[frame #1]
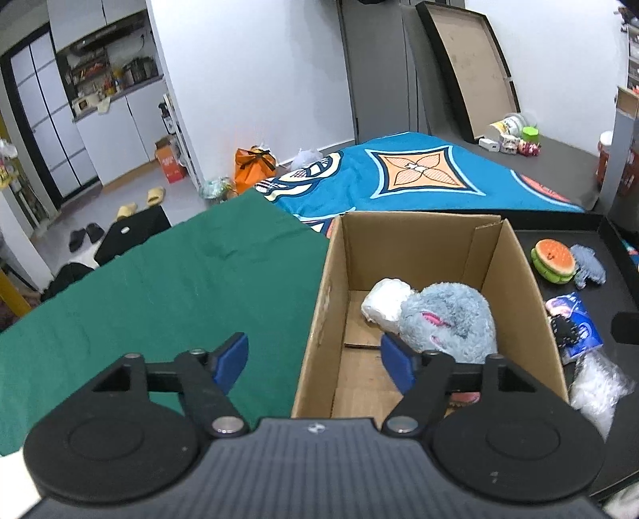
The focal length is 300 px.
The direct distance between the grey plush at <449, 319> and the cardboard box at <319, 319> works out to four inches.
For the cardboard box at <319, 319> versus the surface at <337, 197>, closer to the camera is the cardboard box at <319, 319>.
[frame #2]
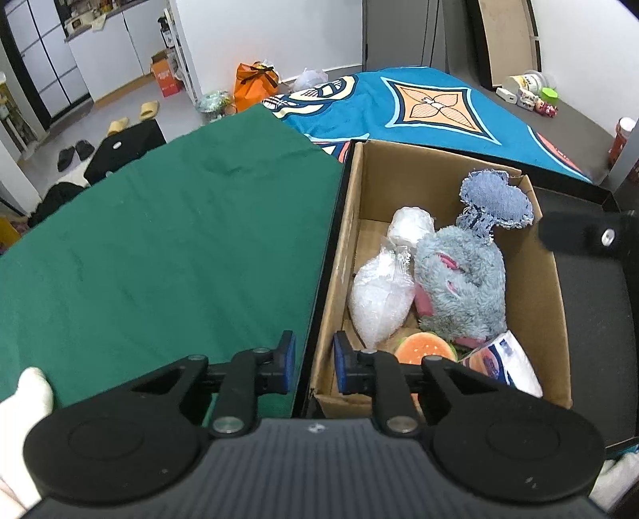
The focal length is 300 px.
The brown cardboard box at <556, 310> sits six inches from the camera.
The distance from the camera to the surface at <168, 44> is forty-three inches.
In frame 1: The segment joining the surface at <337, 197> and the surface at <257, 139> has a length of forty-three inches.
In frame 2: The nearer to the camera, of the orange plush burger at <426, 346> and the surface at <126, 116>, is the orange plush burger at <426, 346>.
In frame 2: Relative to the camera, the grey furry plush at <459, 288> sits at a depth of seven inches.
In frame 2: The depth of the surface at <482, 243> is seven inches.
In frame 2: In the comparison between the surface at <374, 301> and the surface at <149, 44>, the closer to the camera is the surface at <374, 301>.
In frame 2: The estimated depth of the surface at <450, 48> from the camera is twenty inches.
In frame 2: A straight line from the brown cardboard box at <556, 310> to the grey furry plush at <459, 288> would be three inches long.
